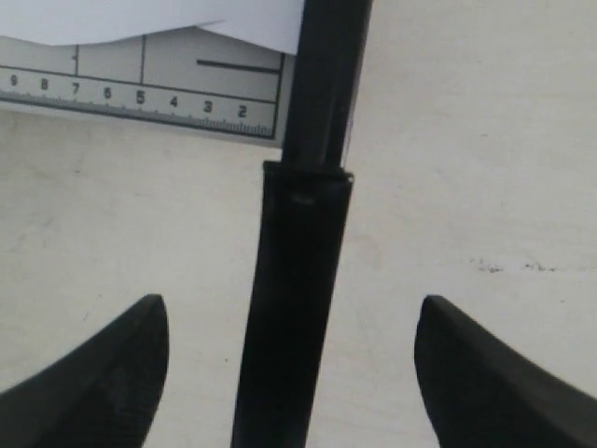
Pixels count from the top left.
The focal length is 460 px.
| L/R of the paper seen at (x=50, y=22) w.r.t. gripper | Left |
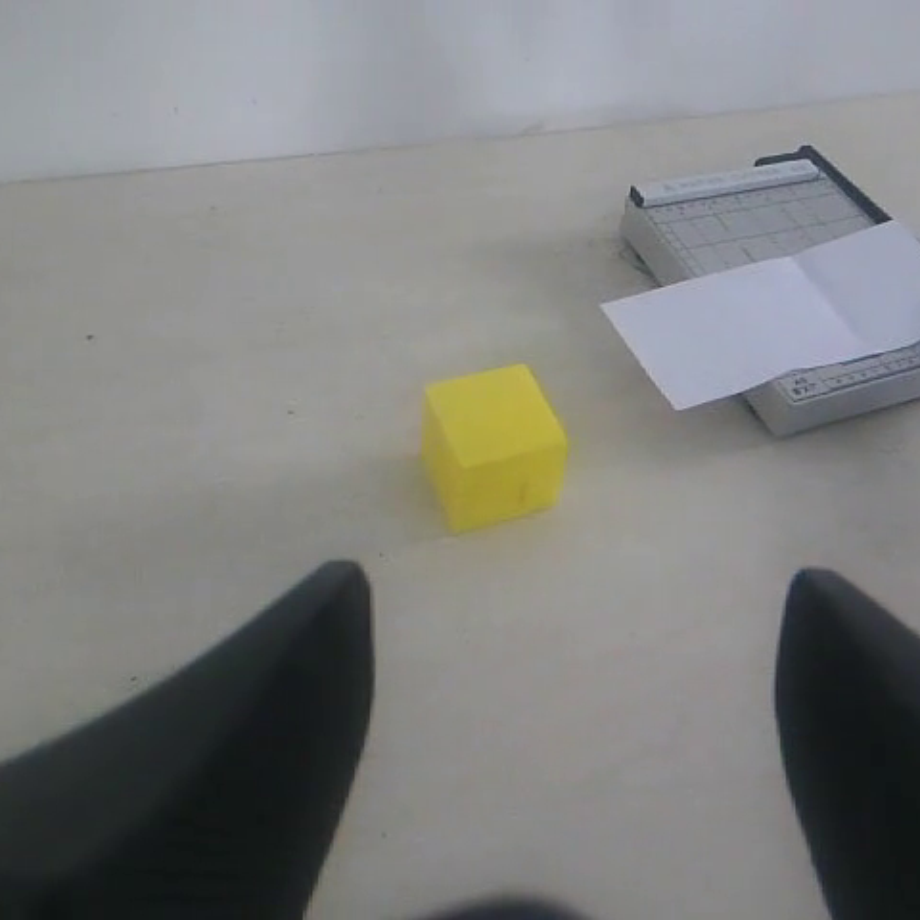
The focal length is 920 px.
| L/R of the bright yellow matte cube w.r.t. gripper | Left |
